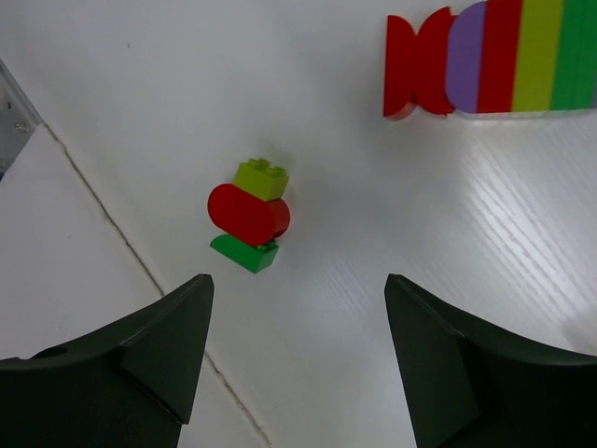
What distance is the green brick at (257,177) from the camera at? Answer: 0.284 metres
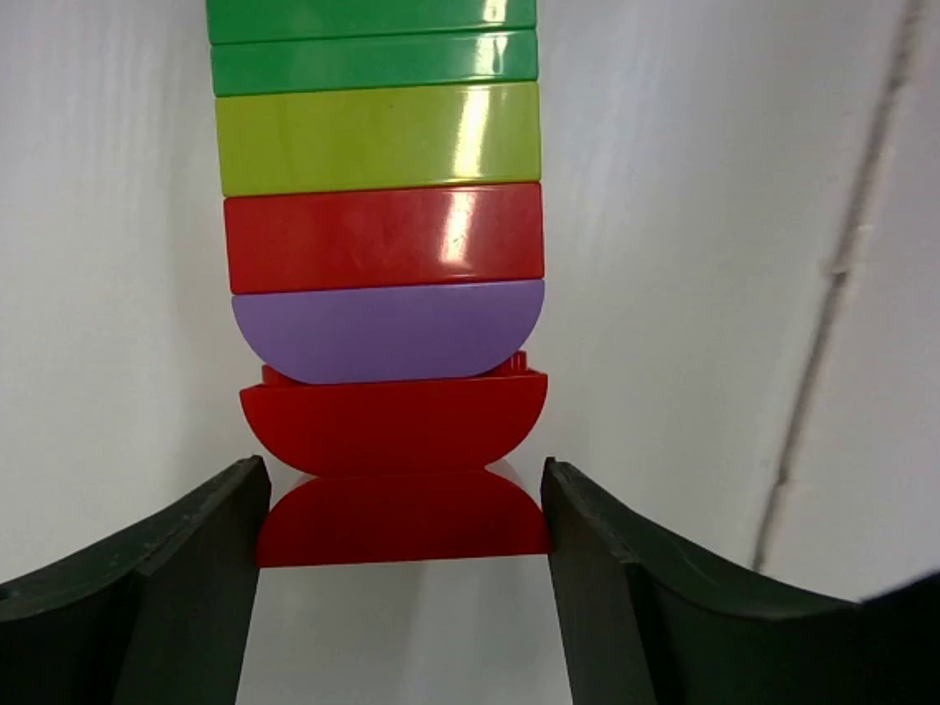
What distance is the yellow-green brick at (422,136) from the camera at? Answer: 0.124 metres
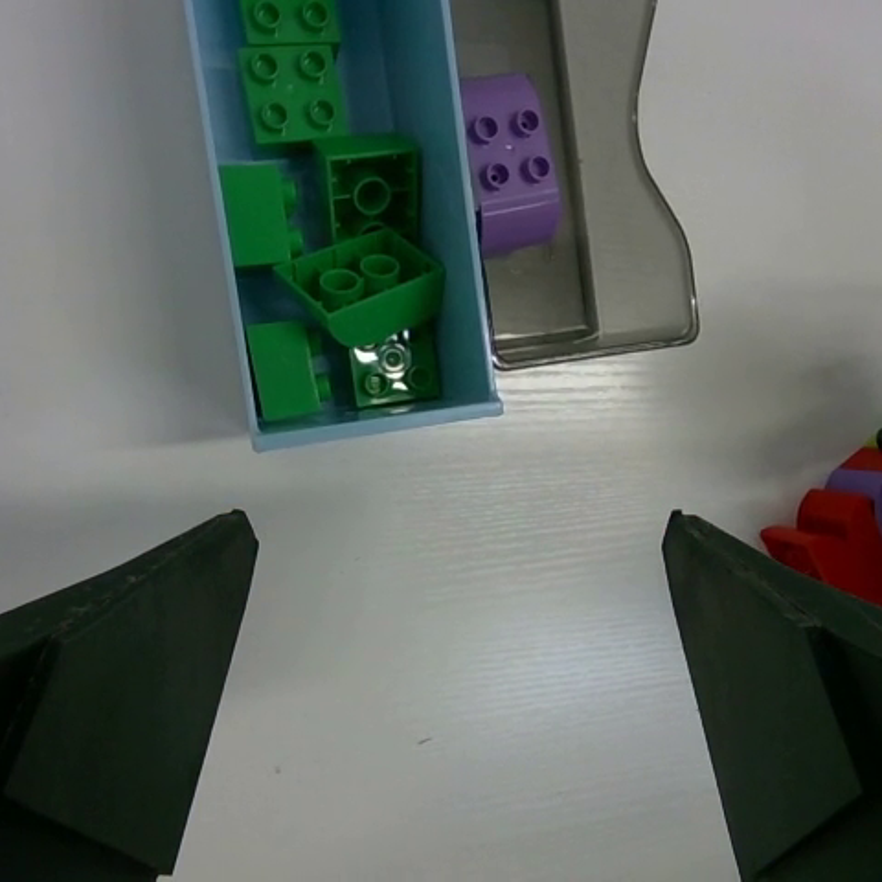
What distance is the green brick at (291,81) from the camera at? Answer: 0.244 metres
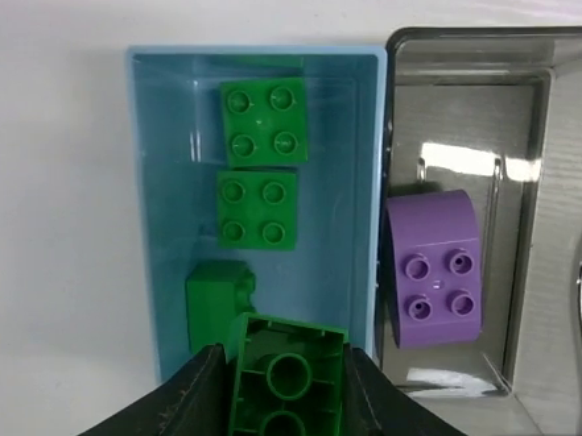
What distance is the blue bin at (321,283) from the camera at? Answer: 0.236 metres
